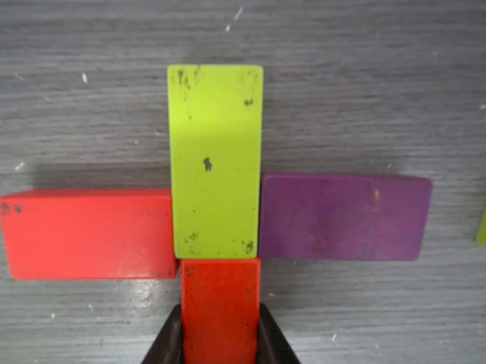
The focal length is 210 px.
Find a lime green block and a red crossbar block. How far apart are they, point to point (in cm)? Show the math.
Lime green block: pixel (229, 209), depth ≈ 7.0 cm
Red crossbar block: pixel (74, 234), depth ≈ 7.5 cm
Difference across the image ≈ 5.5 cm
Depth difference = 7.5 - 7.0 = 0.5 cm
Total distance = sqrt(difference across the image^2 + depth difference^2) = sqrt(5.5^2 + 0.5^2) = 5.5 cm
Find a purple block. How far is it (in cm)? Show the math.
Pixel: (350, 217)
Opposite edges: (344, 259), (346, 174)
Apparent size = sqrt((346 - 344)^2 + (259 - 174)^2) = 85 px
Real size ≈ 2.8 cm
Distance from the camera = focal length * real size / apparent size = 210 * 2.8 / 85 = 6.9 cm
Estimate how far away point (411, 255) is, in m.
0.075
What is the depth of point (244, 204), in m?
0.070
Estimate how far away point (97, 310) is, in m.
0.096
